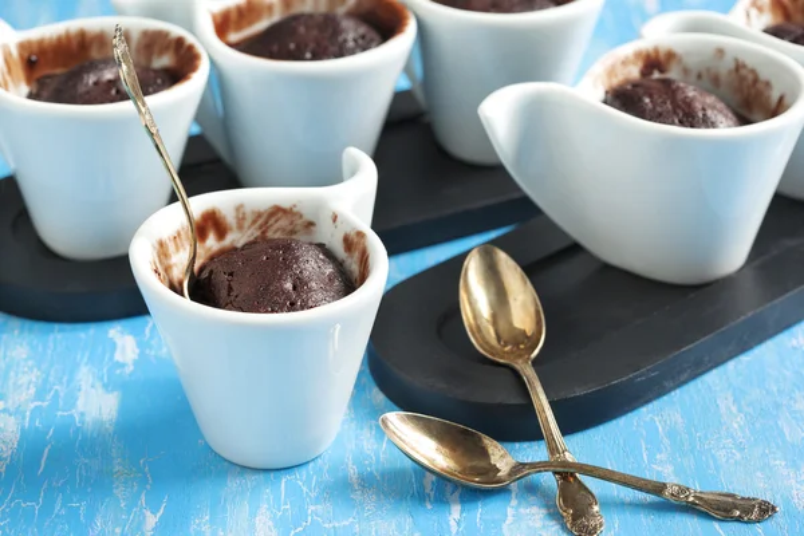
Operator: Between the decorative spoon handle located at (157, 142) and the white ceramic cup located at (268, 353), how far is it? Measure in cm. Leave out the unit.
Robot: 8.0
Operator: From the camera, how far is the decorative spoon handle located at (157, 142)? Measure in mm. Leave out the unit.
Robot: 551
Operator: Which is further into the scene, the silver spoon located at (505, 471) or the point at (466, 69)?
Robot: point at (466, 69)
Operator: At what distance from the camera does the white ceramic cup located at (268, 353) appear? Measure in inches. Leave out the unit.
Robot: 20.3
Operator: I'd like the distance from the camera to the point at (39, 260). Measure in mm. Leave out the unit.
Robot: 637
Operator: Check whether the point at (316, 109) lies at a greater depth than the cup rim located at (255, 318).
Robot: yes
